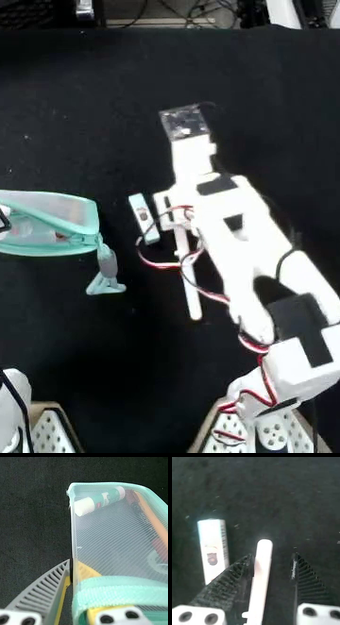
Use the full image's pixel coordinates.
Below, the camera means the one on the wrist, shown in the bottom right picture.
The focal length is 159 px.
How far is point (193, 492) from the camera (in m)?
0.137
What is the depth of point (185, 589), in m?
0.145
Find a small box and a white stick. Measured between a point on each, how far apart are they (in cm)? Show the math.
Small box: pixel (213, 547), depth ~ 12.3 cm
White stick: pixel (262, 562), depth ~ 12.8 cm
Difference in the image plane ~ 3.9 cm
Depth difference = 12.8 - 12.3 = 0.5 cm
Total distance = sqrt(difference in the image plane**2 + depth difference**2) = sqrt(3.9**2 + 0.5**2) = 3.9 cm
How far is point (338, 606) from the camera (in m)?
0.082
